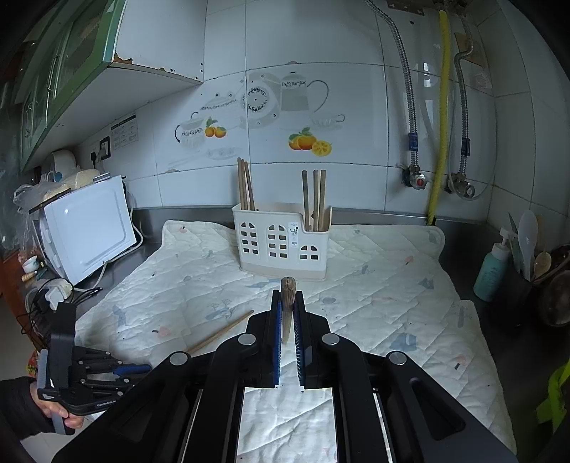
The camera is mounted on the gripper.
Between the spot at x=313, y=358 and the spot at x=315, y=250, the one more in the foreground is the spot at x=313, y=358.
Measured in 3D, the distance from the spot at x=330, y=118 to the spot at x=315, y=250 is 0.30m.
The spot at x=458, y=272 has a depth from the camera of 0.42m.
